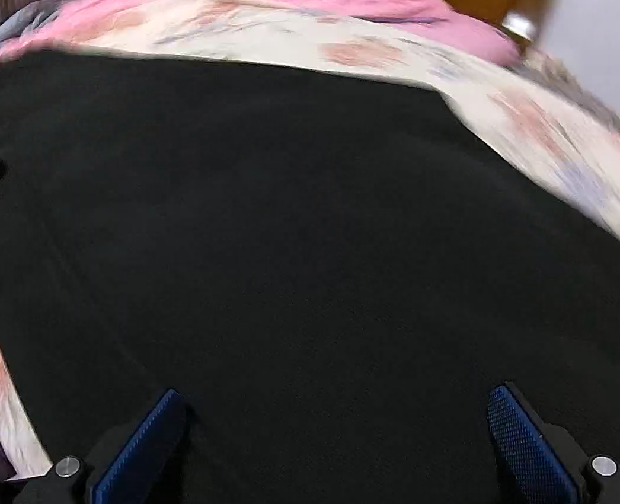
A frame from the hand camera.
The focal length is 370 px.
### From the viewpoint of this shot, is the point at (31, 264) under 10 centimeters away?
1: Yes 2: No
2

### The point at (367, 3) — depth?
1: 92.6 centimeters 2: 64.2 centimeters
1

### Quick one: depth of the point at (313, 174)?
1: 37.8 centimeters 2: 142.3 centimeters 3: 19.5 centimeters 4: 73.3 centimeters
3

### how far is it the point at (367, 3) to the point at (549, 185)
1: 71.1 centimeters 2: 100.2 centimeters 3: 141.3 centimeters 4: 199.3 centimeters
2

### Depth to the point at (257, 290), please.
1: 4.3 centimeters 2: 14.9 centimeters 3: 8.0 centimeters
2

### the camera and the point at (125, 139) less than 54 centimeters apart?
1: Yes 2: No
1

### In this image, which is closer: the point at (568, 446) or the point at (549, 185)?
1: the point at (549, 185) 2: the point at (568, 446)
2

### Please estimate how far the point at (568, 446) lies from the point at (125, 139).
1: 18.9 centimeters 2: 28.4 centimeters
2

